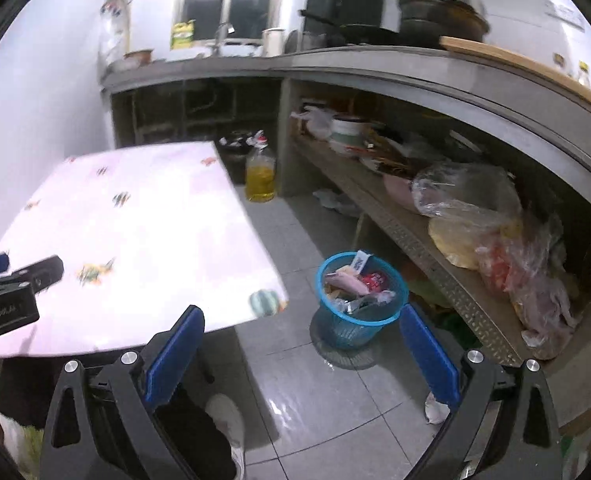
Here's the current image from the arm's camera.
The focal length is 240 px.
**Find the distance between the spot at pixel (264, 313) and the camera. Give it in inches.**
8.6 inches

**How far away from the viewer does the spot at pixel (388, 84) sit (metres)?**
0.441 metres

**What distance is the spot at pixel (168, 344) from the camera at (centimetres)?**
7.4 centimetres

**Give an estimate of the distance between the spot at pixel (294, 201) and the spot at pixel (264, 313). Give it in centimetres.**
114.8 centimetres

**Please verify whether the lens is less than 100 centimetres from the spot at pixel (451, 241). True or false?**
True

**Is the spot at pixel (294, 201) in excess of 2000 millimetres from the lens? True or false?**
False

